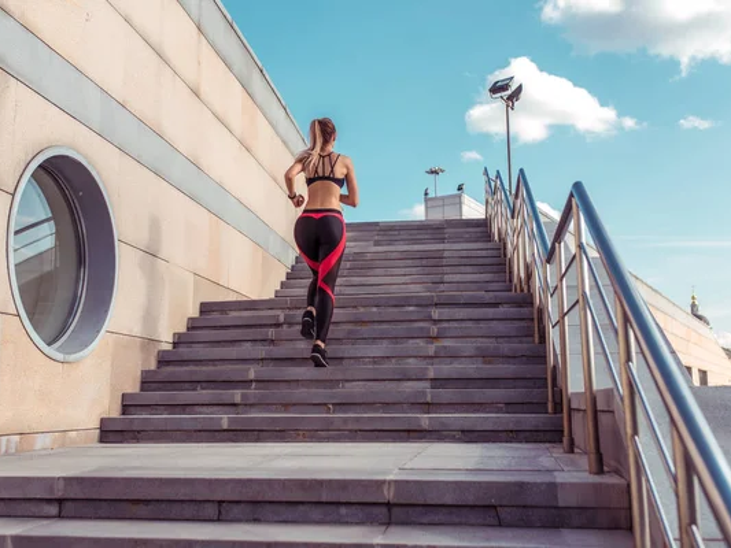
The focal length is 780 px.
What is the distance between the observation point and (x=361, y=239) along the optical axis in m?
12.7

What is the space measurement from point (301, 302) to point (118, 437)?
8.34 feet

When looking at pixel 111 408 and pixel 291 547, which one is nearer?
pixel 291 547

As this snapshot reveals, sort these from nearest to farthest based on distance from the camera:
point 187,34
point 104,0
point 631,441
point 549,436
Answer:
point 631,441
point 549,436
point 104,0
point 187,34

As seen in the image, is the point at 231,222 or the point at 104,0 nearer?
the point at 104,0

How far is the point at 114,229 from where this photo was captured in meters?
6.09

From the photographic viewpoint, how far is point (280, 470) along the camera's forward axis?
3.54 meters

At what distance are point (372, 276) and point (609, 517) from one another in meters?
7.02

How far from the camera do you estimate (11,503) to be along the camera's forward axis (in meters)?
3.49

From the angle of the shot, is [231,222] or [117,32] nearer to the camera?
[117,32]

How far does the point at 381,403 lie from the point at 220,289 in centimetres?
360

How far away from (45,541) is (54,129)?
319cm

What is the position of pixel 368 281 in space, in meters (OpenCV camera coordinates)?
(0.03, 0.09, 9.61)

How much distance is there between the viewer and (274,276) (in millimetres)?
10931

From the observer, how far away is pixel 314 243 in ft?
20.9

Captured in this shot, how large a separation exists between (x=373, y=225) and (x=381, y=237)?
0.82m

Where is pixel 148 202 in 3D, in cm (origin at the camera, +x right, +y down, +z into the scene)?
(-191, -63, 680)

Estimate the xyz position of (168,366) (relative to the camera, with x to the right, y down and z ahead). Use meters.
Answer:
(-1.76, 0.83, 6.89)

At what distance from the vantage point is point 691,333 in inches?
637

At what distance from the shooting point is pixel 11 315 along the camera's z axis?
474cm

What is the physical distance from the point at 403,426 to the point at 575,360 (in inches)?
50.0

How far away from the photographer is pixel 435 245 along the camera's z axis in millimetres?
10973

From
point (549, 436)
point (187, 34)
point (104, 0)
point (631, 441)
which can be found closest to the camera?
point (631, 441)
